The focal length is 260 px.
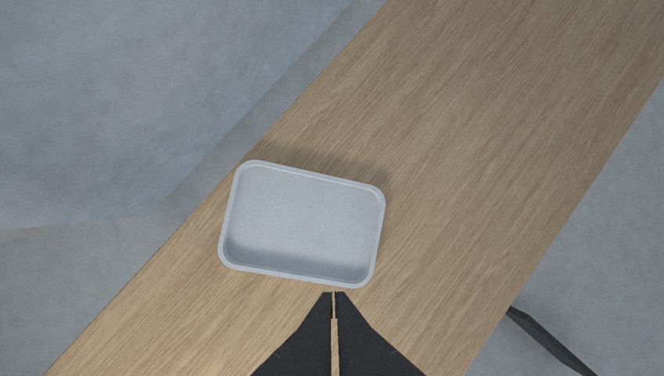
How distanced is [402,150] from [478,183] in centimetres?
16.8

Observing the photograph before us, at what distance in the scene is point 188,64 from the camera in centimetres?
72.1

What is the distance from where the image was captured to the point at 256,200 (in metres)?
0.443

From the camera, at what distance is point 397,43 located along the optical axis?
498 millimetres

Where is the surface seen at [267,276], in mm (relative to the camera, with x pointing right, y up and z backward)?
(-111, -151, -443)

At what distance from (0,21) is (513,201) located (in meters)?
0.877

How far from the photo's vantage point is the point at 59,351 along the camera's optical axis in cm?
114.6

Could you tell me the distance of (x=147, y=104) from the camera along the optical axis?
70.1cm

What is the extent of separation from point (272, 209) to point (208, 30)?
0.568 m

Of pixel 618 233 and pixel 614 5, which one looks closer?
pixel 614 5

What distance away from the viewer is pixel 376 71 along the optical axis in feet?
1.604

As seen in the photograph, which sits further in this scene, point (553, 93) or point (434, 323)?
point (553, 93)

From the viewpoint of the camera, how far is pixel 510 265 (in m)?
0.512

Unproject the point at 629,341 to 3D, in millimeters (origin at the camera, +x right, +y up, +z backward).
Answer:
(1831, -946, -1590)

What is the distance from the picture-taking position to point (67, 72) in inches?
18.76

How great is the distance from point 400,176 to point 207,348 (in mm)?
442

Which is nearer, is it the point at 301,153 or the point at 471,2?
the point at 301,153
